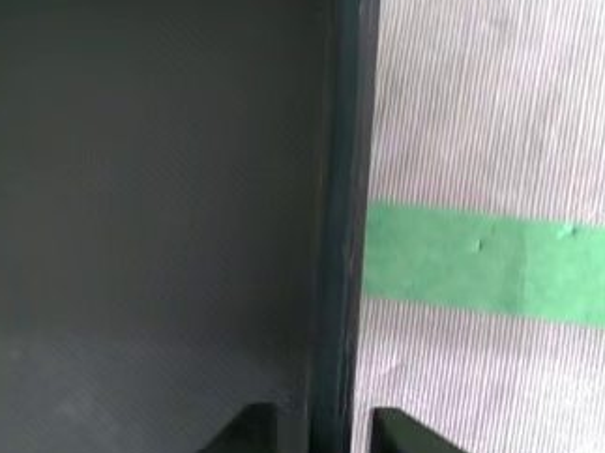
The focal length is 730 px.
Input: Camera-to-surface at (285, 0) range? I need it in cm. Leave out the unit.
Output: 14.2
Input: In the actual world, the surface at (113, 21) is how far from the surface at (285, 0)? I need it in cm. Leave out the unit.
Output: 3.4
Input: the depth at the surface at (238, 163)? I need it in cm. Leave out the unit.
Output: 14.1
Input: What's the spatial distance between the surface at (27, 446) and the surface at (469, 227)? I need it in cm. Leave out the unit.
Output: 9.7
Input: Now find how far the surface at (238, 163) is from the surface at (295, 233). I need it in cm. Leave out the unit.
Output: 1.7
